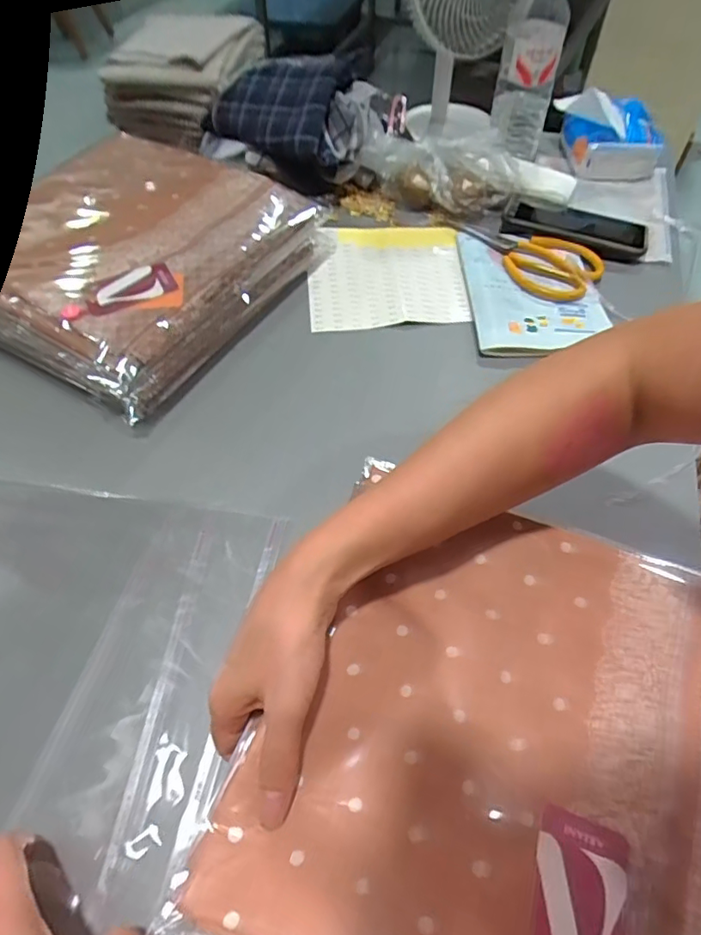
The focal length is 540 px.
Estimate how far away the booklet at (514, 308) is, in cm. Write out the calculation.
Endpoints: (457, 235), (610, 327)
True size ≈ 19.7 cm
Size in pixels = √((610 − 457)² + (327 − 235)²) = 179 px
Depth = focal length × true size / size in pixels = 540 × 19.7 / 179 = 59.4 cm
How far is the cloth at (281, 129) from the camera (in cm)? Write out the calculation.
Endpoints: (212, 132), (370, 49)
True size ≈ 23.5 cm
Size in pixels = √((370 − 212)² + (132 − 49)²) = 178 px
Depth = focal length × true size / size in pixels = 540 × 23.5 / 178 = 71.3 cm
